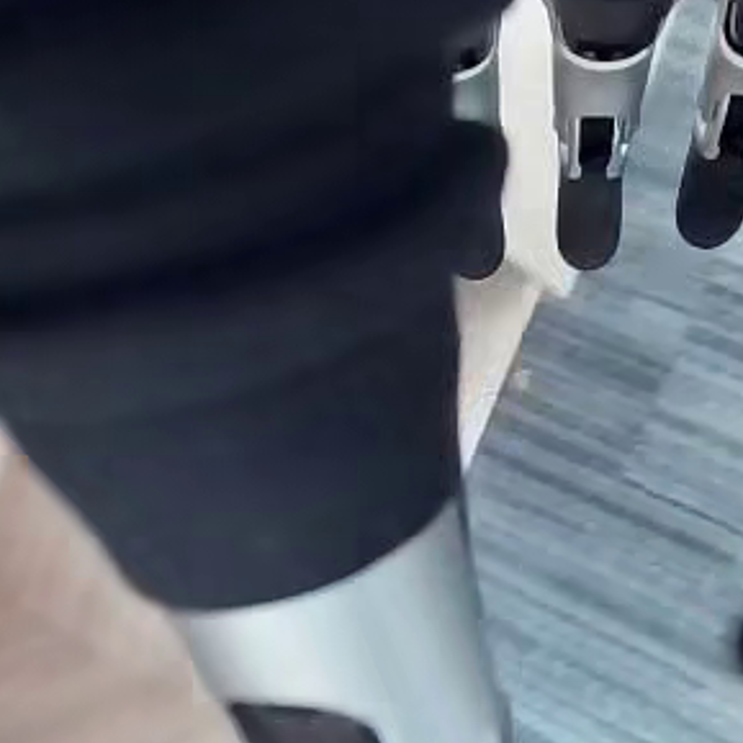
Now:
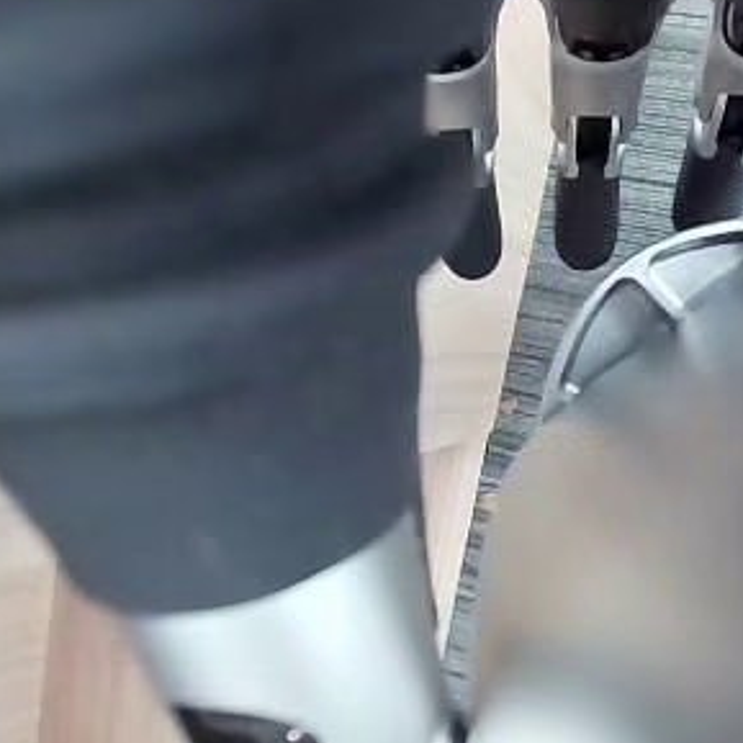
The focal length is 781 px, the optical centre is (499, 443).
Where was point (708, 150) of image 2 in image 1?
on the gripper
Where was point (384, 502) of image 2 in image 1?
on the gripper
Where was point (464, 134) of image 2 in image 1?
on the gripper
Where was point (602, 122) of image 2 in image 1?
on the gripper
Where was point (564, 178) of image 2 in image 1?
on the gripper
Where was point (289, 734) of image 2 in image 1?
on the gripper
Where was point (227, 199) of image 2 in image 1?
on the gripper
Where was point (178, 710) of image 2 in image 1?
on the gripper
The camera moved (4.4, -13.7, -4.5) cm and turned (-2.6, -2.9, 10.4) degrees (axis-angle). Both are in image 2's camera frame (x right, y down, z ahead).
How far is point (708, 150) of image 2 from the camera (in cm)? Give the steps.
Same point in image 1: it moves with the camera, so can't triangulate
Depth: about 16.6 cm
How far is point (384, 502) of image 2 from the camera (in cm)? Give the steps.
Same point in image 1: it moves with the camera, so can't triangulate
Depth: about 6.2 cm
